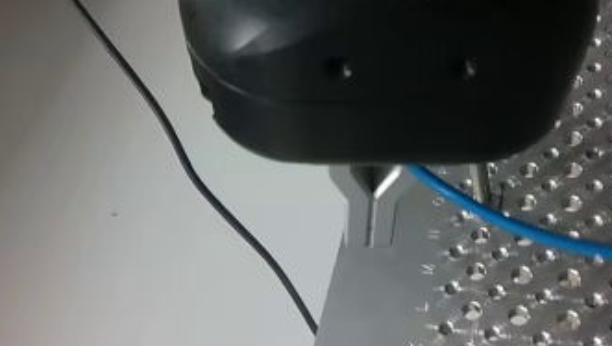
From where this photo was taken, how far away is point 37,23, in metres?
2.1

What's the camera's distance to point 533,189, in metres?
0.3

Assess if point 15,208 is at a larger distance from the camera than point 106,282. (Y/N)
Y

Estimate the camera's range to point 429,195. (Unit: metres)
0.3

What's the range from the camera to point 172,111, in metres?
1.6

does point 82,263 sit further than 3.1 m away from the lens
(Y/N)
N

